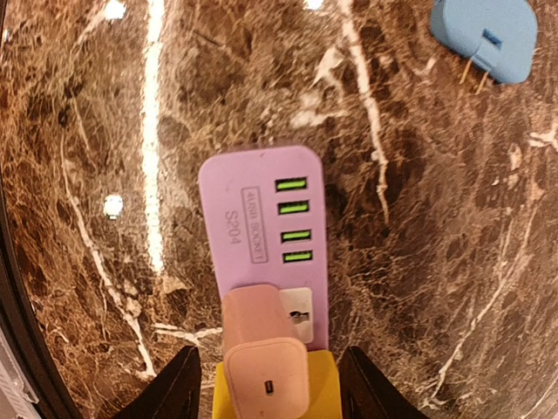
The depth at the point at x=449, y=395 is 0.204 m.
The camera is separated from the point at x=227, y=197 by 0.116 m.
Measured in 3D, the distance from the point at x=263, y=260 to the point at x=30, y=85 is 0.167 m.
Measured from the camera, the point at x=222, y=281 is 0.126 m away.
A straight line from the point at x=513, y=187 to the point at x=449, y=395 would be 0.194 m long.
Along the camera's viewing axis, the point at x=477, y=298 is 0.171 m out.
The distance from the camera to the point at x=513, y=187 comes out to 0.147 m.
